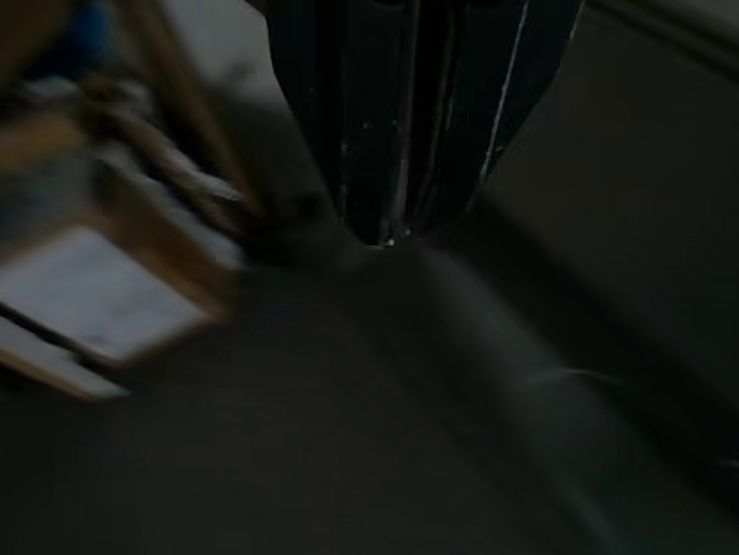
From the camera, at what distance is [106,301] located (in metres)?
0.635

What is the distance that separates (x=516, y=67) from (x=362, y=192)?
2.3 cm

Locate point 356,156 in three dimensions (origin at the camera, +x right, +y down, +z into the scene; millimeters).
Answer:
(-2, -14, 85)

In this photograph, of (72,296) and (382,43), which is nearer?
(382,43)

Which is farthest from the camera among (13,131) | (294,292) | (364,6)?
(294,292)

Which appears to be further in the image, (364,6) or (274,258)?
(274,258)

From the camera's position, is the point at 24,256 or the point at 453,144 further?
the point at 24,256

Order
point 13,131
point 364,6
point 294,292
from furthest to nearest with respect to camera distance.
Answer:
1. point 294,292
2. point 13,131
3. point 364,6

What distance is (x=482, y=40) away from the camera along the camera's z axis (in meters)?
0.076

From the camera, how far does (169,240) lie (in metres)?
0.640

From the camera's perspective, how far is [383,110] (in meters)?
0.081

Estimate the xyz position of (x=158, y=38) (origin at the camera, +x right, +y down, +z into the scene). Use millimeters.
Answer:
(-190, -215, 639)

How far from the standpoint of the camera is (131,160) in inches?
23.23

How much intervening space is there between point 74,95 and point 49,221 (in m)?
0.099

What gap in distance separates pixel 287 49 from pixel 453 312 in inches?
29.62

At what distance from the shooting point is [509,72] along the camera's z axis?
3.12 inches

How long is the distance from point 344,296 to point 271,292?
0.271ft

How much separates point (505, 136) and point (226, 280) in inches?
27.08

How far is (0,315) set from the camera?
1.931 ft

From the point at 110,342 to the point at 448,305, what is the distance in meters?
0.368

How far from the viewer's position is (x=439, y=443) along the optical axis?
2.051ft

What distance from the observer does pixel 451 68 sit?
0.078m

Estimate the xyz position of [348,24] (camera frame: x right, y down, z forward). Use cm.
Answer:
(-0.2, -2.5, 7.3)
